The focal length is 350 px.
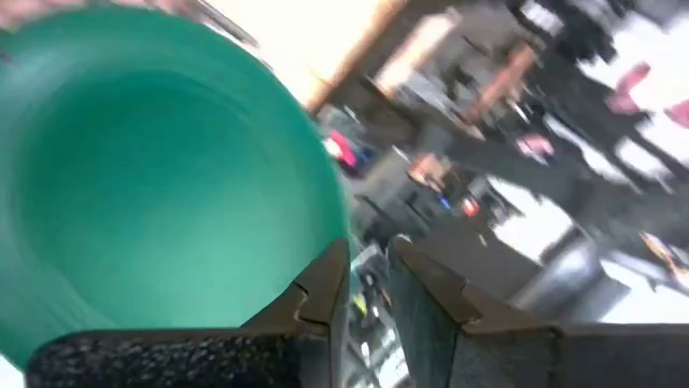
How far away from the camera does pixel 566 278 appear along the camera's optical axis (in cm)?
333.9

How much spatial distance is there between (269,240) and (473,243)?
12.738 feet

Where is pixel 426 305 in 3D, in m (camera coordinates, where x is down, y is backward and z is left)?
(0.022, -0.068, -0.016)

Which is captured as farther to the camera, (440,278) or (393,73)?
(393,73)

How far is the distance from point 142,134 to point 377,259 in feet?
13.356

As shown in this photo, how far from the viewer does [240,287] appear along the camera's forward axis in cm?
18.5

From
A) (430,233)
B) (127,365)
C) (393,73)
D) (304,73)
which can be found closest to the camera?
(127,365)

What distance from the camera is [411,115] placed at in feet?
1.556

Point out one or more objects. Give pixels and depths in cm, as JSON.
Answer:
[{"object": "green plate", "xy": [162, 183], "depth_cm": 18.1}]

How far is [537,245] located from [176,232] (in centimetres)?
377.6

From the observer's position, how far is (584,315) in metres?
3.259

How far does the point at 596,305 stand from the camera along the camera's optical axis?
321.7 cm

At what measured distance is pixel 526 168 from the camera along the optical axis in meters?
0.421

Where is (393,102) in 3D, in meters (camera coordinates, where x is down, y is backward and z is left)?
(-0.127, -0.504, -0.073)

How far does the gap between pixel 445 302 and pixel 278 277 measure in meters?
0.134

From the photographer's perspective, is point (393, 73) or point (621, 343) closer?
point (621, 343)

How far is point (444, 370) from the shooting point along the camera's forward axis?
0.200 feet

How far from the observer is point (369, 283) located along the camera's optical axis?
419.1 centimetres
